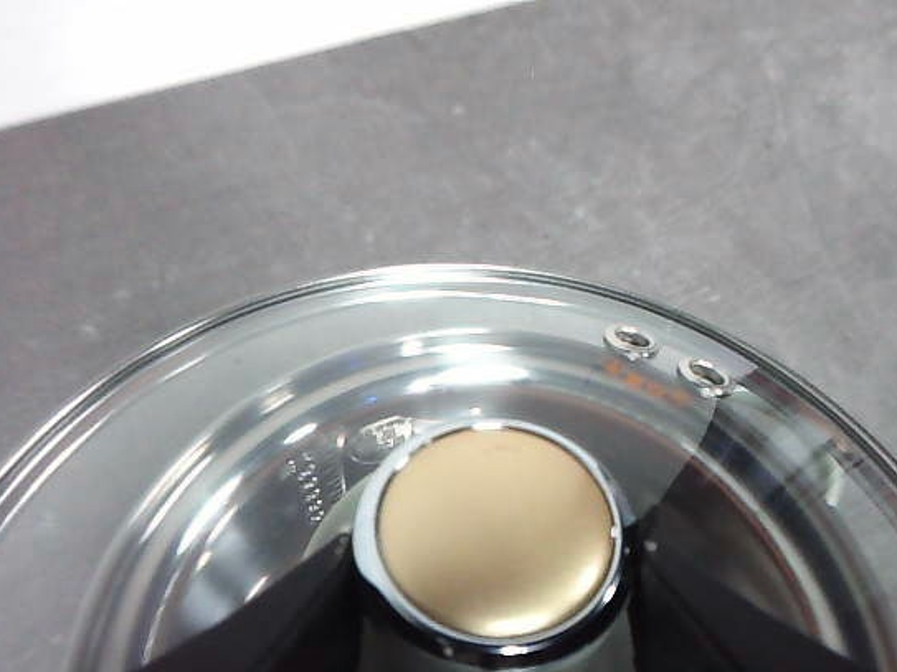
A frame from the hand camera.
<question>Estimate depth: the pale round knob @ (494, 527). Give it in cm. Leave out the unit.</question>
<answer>11.0</answer>
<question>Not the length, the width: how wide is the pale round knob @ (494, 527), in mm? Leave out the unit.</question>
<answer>35</answer>
